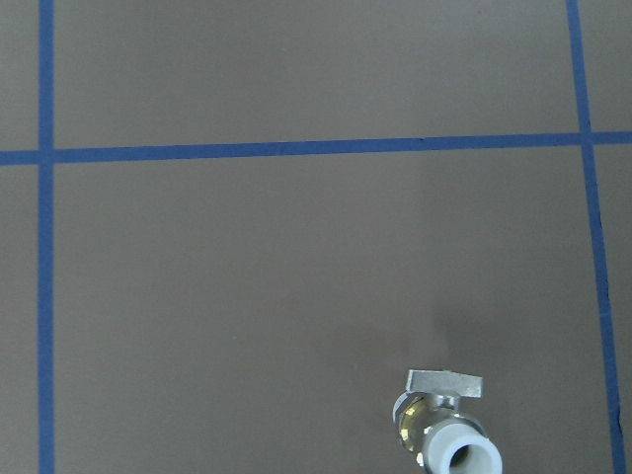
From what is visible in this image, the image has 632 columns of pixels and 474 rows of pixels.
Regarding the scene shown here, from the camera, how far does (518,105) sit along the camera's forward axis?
1.118ft

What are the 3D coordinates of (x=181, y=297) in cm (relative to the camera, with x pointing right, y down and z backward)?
(-9.2, 4.0, -31.3)

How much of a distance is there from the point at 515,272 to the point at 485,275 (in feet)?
0.076

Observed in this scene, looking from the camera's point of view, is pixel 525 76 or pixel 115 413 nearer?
pixel 115 413

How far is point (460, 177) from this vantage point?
33.4 cm

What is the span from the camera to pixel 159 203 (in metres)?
0.315

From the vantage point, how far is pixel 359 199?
0.327m

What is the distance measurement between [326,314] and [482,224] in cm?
13.0

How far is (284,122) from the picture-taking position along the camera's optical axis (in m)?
0.326

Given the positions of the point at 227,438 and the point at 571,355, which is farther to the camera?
the point at 571,355

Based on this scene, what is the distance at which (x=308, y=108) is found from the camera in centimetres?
32.8

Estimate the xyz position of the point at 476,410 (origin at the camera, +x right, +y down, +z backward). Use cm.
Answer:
(11.3, 12.1, -32.4)

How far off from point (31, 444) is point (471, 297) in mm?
314

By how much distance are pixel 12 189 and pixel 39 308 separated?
83mm

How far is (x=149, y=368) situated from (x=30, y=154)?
0.547 feet

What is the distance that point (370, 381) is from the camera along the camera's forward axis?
319 millimetres

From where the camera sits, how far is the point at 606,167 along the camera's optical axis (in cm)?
34.3

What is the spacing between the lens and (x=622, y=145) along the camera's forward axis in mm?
345

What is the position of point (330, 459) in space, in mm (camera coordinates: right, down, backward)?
(10, 151, -313)

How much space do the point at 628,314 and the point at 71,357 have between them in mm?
395
